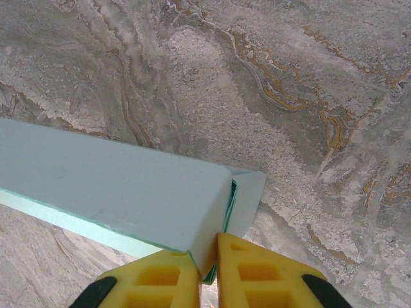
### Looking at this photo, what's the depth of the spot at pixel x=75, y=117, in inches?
about 9.9 in

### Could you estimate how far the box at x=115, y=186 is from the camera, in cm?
about 9.7 cm

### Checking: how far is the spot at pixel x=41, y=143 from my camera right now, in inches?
about 5.0 in

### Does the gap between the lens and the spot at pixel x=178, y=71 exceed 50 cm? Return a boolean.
false

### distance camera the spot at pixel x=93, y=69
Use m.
about 0.246 m

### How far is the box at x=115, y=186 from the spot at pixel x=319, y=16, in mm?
about 184 mm

